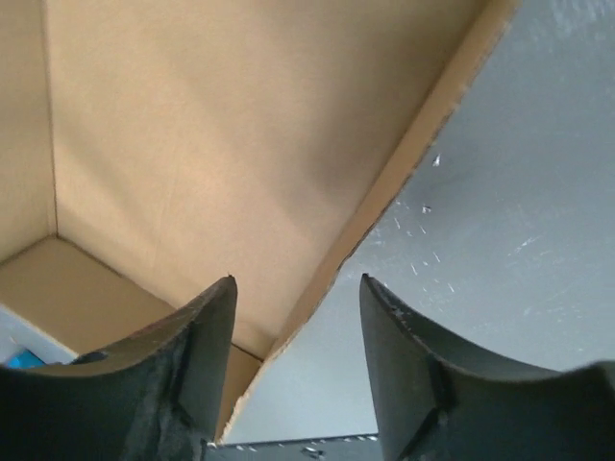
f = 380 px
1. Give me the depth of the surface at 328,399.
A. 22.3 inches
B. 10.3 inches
B.
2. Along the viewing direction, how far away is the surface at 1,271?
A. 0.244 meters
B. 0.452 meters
A.
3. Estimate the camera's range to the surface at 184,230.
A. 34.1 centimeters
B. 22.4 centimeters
B.
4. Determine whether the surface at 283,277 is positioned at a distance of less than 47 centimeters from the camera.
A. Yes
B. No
A.
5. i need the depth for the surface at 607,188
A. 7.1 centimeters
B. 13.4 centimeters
B.
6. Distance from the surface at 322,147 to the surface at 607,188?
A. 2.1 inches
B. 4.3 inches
B.
